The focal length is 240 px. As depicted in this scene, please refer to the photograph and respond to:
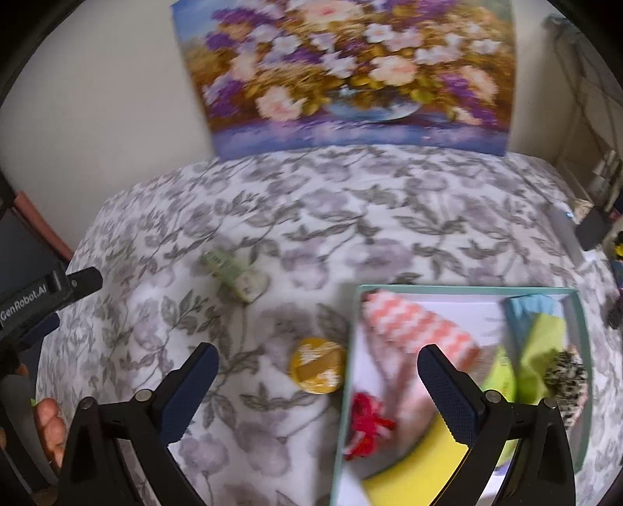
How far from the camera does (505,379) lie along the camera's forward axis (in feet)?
0.44

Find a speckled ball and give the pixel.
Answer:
(567, 374)

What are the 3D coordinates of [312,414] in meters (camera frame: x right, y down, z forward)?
(-0.003, 0.127, 0.192)

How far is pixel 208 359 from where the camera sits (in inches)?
3.71

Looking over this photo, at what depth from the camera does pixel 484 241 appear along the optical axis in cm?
25.0

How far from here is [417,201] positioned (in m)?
0.30

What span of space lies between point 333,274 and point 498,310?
0.19m

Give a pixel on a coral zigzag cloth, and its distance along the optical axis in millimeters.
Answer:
(413, 327), 188 millimeters

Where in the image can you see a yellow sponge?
(413, 471)

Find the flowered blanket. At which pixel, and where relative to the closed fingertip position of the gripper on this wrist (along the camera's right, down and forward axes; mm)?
[351,218], offset (44, -108, 168)

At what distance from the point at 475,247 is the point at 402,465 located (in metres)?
0.25

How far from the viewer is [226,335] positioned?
24.5 centimetres

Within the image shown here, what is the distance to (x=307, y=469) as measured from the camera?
0.537 ft

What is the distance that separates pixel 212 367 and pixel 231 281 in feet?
0.45

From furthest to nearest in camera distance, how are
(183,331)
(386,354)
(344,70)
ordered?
(344,70) → (183,331) → (386,354)

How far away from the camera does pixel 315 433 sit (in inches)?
7.17

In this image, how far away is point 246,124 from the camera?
375 millimetres

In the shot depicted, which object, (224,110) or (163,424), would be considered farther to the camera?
(224,110)

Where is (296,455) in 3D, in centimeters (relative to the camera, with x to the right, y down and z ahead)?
(-1.7, 16.5, 17.3)

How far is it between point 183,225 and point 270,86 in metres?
0.28

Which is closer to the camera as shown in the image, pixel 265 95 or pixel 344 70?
pixel 344 70

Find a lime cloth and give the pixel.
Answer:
(543, 350)

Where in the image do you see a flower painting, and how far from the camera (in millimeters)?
(351, 74), 286 millimeters
